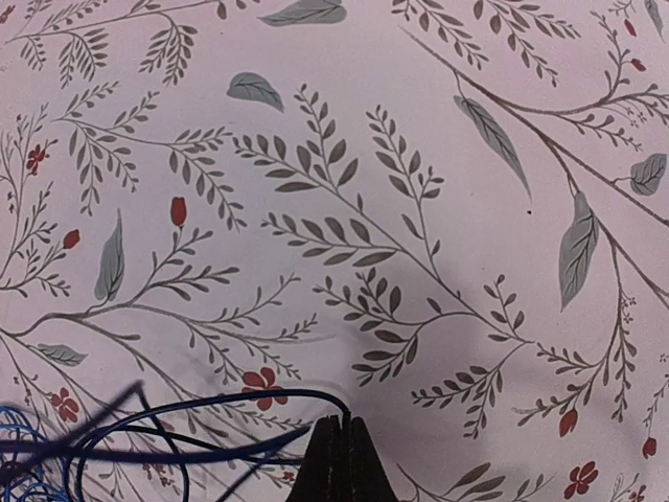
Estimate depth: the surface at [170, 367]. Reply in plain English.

I'd say 10.6 centimeters.

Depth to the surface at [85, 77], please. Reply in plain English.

Maybe 11.6 centimeters.

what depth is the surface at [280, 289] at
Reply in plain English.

It's roughly 10.6 centimeters from the lens.

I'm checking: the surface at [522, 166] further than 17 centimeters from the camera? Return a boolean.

false

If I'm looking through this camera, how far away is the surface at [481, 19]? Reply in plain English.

It's about 11.0 centimeters away.

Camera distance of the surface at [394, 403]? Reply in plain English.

10.2 centimeters, roughly.

